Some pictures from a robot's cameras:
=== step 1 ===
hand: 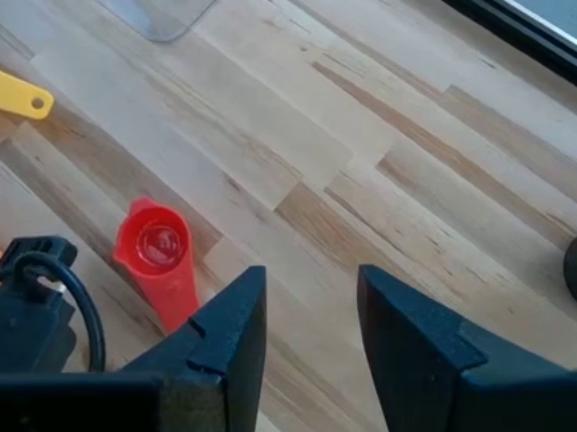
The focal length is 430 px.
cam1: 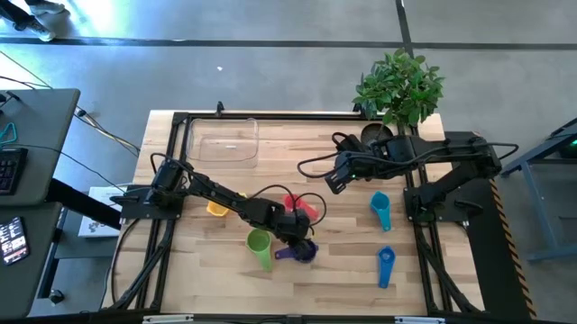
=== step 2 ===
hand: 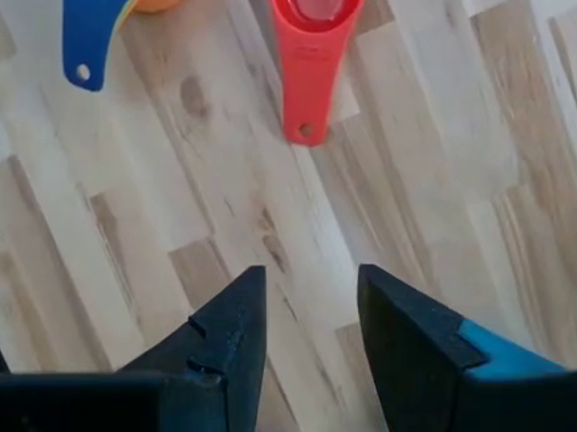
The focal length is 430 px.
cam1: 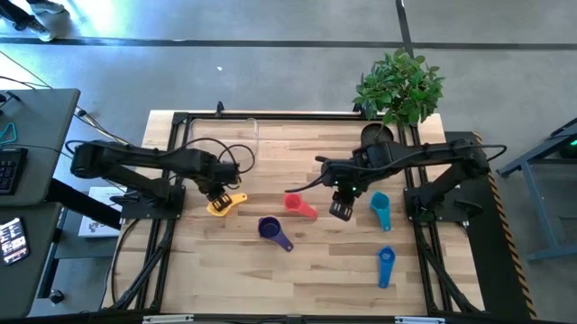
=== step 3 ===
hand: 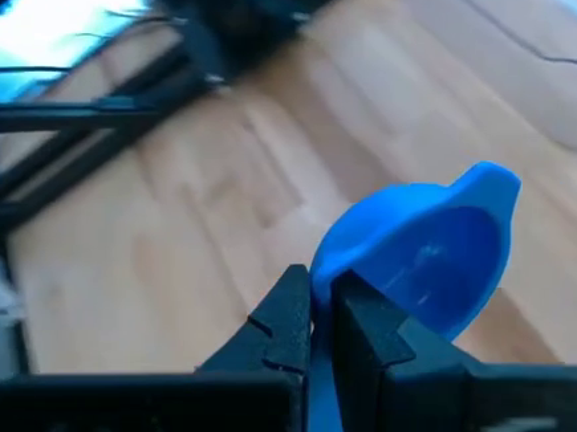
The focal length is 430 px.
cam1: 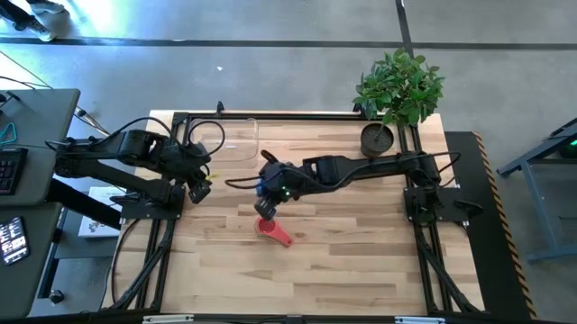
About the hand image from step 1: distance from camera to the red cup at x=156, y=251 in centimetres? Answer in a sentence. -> The distance between the lens and the red cup at x=156, y=251 is 37.5 cm.
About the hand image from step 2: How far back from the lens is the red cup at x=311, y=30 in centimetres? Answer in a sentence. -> The depth of the red cup at x=311, y=30 is 27.9 cm.
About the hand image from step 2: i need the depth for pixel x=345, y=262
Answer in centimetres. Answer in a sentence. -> The image puts pixel x=345, y=262 at a depth of 32.3 cm.
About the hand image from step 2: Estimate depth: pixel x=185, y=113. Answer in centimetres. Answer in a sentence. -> From the lens, pixel x=185, y=113 is about 32.1 cm away.
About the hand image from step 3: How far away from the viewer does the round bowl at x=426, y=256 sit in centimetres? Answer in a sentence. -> The round bowl at x=426, y=256 sits 12.4 cm from the camera.
